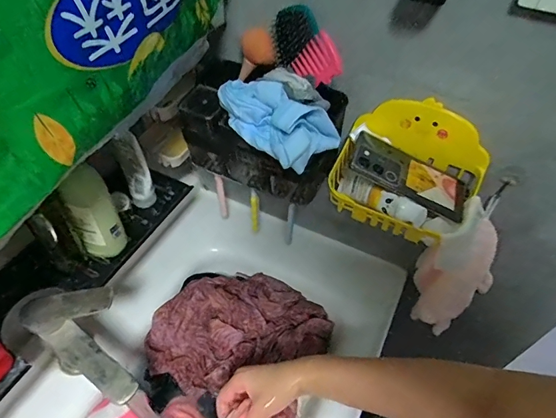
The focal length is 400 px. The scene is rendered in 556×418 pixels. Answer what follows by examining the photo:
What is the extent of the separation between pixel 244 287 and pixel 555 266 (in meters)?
0.494

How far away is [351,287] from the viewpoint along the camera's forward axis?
2.508 ft

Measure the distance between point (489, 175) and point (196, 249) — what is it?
519 mm

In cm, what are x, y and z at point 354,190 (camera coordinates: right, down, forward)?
(11.2, -2.7, 58.8)

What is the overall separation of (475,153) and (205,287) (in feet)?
1.607

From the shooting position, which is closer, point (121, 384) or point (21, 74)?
point (21, 74)

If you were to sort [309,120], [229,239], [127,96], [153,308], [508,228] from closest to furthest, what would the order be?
[127,96] → [309,120] → [508,228] → [153,308] → [229,239]

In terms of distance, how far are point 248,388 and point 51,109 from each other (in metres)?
0.372

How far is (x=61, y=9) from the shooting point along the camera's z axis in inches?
12.17

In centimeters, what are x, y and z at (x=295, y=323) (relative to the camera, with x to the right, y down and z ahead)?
(3.2, 20.5, 71.8)

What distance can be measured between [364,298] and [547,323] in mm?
309

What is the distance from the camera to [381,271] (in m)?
0.766

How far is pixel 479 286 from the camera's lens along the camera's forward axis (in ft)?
2.207

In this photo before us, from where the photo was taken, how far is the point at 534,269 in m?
0.620

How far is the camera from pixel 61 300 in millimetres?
508

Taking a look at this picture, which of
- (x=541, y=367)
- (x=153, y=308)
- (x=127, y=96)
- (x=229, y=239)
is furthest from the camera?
(x=541, y=367)

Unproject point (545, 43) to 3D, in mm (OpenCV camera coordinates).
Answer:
(312, -193, 468)

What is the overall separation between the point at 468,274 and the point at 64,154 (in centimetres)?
60.7

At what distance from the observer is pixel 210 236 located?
0.799 m

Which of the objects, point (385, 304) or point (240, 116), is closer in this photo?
point (240, 116)

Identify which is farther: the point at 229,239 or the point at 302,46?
the point at 229,239

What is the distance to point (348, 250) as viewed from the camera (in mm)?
789

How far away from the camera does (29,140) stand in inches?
12.61
